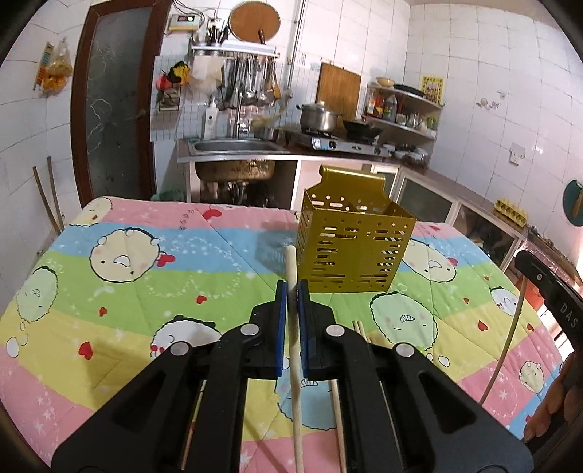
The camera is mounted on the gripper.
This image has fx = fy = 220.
(1) The spot at (353, 143): less than 3 m from camera? Write 1 for yes and 0 for no.
Solution: 1
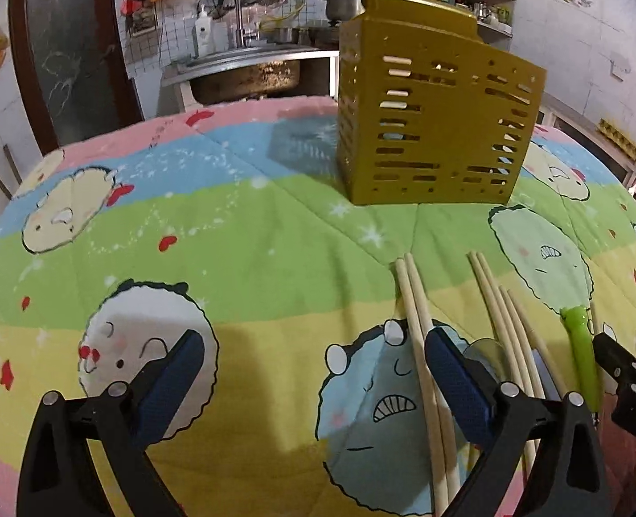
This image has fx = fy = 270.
(2) The spot at (308, 467): less than 0.21 m from camera? Write 1 for yes and 0 for no.
Solution: 1
